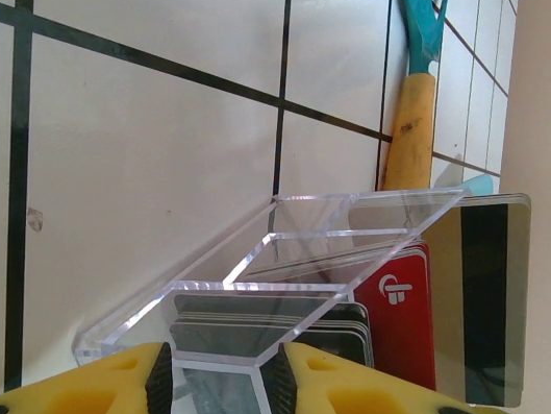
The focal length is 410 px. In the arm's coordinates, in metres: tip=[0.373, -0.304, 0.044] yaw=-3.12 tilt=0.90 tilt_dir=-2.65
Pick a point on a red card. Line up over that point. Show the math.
Red card: pixel (400, 309)
Where the gripper would land: (221, 362)
Gap right in the image ≈ 0.053 m
Gap up in the image ≈ 0.003 m
Image right, in the arm's axes = (cos(yaw), sin(yaw)) = (cos(-3.12), sin(-3.12)) = (-1.000, -0.022)
Image up, in the arm's axes = (-sin(yaw), cos(yaw)) = (0.022, -1.000)
Move = gap right * image right + gap up * image up = 0.053 * (-1.000, -0.022) + 0.003 * (0.022, -1.000) = (-0.053, -0.004) m
New position = tip + move = (0.373, -0.304) + (-0.053, -0.004) = (0.320, -0.308) m
Length of the move = sqrt((-0.053)^2 + (-0.004)^2) = 0.053 m
Already lined up (within 0.02 m)? 0.053 >= 0.02, so no
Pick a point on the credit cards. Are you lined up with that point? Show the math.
Credit cards: pixel (259, 324)
Where the gripper would land: (221, 362)
Gap right in the image ≈ 0.013 m
Gap up in the image ≈ 0.005 m
Image right, in the arm's axes = (cos(yaw), sin(yaw)) = (cos(-3.12), sin(-3.12)) = (-1.000, -0.022)
Image up, in the arm's axes = (-sin(yaw), cos(yaw)) = (0.022, -1.000)
Move = gap right * image right + gap up * image up = 0.013 * (-1.000, -0.022) + 0.005 * (0.022, -1.000) = (-0.013, -0.005) m
New position = tip + move = (0.373, -0.304) + (-0.013, -0.005) = (0.360, -0.309) m
Length of the move = sqrt((-0.013)^2 + (-0.005)^2) = 0.014 m
Lined up (within 0.02 m)? 0.014 < 0.02, so yes
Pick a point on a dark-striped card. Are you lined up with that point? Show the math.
Dark-striped card: pixel (489, 293)
Where the gripper would land: (221, 362)
Gap right in the image ≈ 0.093 m
Gap up in the image ≈ 0.002 m
Image right, in the arm's axes = (cos(yaw), sin(yaw)) = (cos(-3.12), sin(-3.12)) = (-1.000, -0.022)
Image up, in the arm's axes = (-sin(yaw), cos(yaw)) = (0.022, -1.000)
Move = gap right * image right + gap up * image up = 0.093 * (-1.000, -0.022) + 0.002 * (0.022, -1.000) = (-0.093, -0.004) m
New position = tip + move = (0.373, -0.304) + (-0.093, -0.004) = (0.280, -0.308) m
Length of the move = sqrt((-0.093)^2 + (-0.004)^2) = 0.093 m
Lined up (within 0.02 m)? 0.093 >= 0.02, so no
